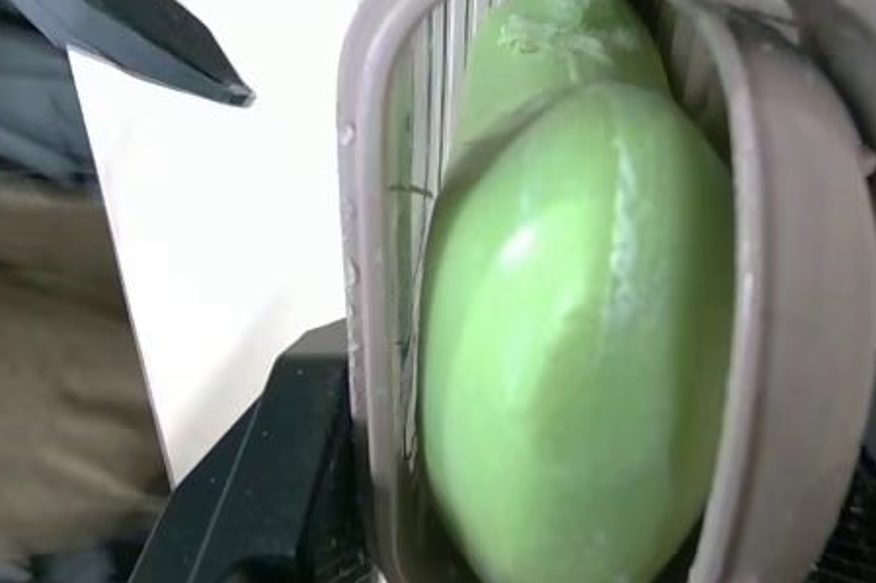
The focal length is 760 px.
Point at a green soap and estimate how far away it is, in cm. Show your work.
Position in the image: (568, 353)
Edge pixels: (421, 353), (725, 365)
Apparent size = √((725 - 421)² + (365 - 353)²) = 304 px
Physical size ≈ 2.3 cm
Depth = focal length · physical size / apparent size = 760 · 2.3 / 304 = 5.7 cm
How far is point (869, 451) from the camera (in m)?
0.06
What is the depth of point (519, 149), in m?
0.06
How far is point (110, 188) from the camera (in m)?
0.36
